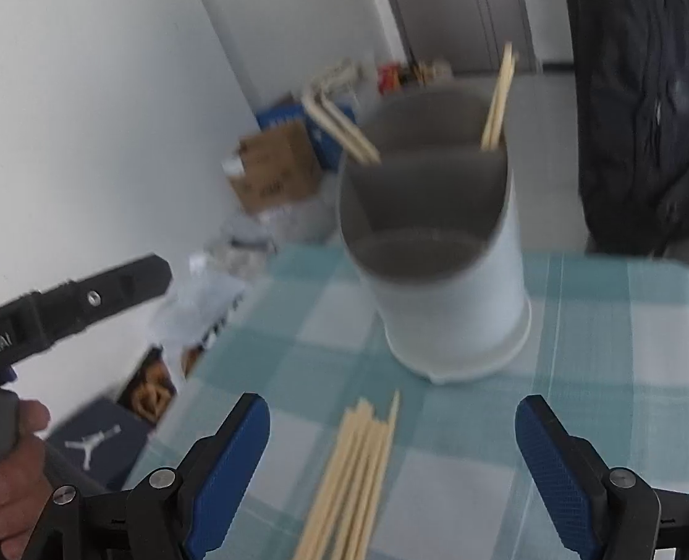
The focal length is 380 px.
Estimate depth: point <680, 417>. A rough figure will do.
=> 16cm
Which is farther away in this picture, point <344, 45> or point <503, 96>?
=> point <344, 45>
How far does the camera sit from point <516, 539>? A rough figure will do.
=> 16cm
So which is further, point <443, 67> or point <495, 252>?
=> point <443, 67>
Depth to point <246, 23>, please. A rough figure will do.
=> 124cm
Give the 3D distance separating point <344, 45> and point <516, 539>. A rough figure will do.
=> 217cm
